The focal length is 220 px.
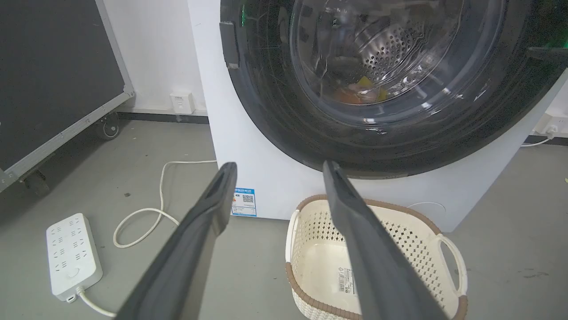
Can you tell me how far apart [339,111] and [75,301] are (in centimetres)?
71.1

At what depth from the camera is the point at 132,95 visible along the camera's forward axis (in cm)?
101.9

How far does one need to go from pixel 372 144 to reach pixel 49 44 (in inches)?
38.86

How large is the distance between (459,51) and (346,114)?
0.205 m

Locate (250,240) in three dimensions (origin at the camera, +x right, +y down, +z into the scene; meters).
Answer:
(-0.090, 0.227, 0.579)

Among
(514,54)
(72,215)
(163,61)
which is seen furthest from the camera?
(163,61)

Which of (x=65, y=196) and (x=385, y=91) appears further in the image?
(x=65, y=196)

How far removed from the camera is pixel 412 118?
0.394 m

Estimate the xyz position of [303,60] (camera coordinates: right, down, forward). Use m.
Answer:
(0.033, -0.162, 0.367)

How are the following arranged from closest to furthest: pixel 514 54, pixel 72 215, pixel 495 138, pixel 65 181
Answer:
pixel 514 54 < pixel 495 138 < pixel 72 215 < pixel 65 181

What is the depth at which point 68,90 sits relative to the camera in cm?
71.2

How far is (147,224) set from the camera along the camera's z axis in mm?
622

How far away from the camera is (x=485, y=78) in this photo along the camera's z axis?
1.043 ft

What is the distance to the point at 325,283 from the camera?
0.490 m

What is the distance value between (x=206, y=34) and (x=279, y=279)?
0.517m

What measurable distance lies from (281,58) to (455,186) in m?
0.458

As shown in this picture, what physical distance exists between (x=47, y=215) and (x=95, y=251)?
0.287 meters

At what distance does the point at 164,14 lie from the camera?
811 millimetres

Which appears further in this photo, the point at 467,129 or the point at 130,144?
the point at 130,144

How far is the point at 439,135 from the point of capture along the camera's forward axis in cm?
36.5

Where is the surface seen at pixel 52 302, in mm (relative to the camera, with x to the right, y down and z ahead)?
(-529, 333, 453)

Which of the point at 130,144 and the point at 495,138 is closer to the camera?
the point at 495,138

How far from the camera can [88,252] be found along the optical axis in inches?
20.52
